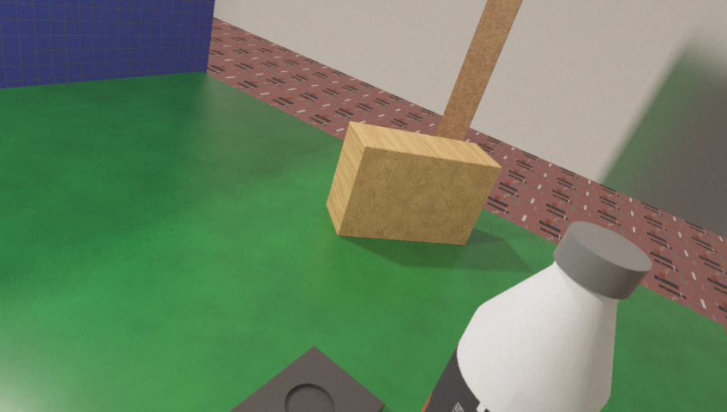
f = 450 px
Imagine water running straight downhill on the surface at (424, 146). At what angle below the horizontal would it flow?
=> 0°
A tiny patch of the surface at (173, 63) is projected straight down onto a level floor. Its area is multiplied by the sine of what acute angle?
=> 0°
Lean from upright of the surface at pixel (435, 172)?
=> 0°
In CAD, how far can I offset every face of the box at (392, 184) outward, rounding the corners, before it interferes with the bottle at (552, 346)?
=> 8.8 in
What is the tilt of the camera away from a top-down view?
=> 62°
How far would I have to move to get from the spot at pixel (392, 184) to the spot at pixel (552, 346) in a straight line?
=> 11.3 in
